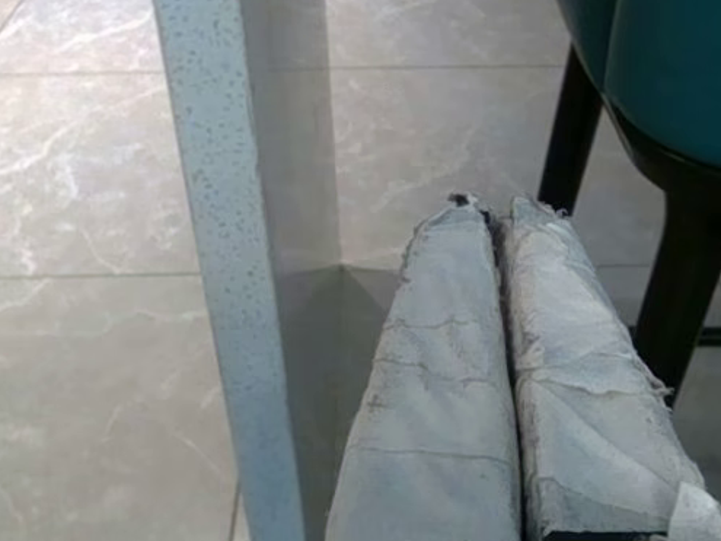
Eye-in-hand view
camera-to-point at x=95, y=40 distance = 1.9 meters
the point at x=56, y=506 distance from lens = 1.0 meters
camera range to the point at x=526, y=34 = 1.8 meters
